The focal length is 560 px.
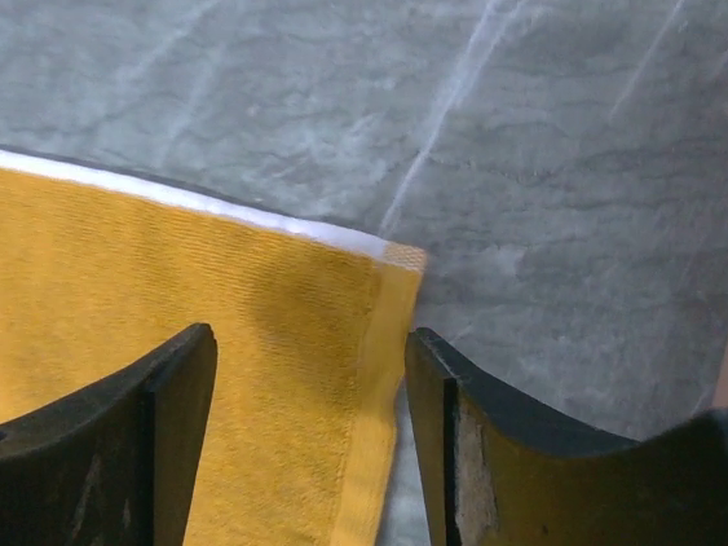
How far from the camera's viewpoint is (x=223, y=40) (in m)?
0.176

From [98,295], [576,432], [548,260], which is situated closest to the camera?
[576,432]

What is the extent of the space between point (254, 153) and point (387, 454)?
0.331 feet

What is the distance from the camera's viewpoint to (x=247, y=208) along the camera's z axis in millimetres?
175

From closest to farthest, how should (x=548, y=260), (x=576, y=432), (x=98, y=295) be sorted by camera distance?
(x=576, y=432) < (x=548, y=260) < (x=98, y=295)

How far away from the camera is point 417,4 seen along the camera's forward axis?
0.539 ft

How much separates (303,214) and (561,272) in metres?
0.077

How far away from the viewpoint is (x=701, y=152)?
151mm

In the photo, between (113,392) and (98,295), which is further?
(98,295)

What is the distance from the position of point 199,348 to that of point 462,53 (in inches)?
4.32

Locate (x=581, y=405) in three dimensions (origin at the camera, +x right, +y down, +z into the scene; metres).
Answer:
(0.059, 0.036, 0.158)

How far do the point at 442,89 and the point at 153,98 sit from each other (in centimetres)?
9.4

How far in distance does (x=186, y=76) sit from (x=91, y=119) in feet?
0.125

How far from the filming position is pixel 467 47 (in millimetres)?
162

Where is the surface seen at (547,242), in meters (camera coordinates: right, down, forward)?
(0.051, -0.008, 0.159)

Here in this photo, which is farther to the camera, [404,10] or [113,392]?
[404,10]

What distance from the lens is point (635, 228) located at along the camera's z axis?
15.4 cm

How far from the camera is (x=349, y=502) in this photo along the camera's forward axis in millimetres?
170

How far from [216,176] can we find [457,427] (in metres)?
0.120

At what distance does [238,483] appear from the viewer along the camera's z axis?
6.92 inches

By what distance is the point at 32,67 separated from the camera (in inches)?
7.48

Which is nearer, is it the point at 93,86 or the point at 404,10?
the point at 404,10

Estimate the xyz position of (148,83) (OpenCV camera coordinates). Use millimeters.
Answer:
(-72, -63, 181)
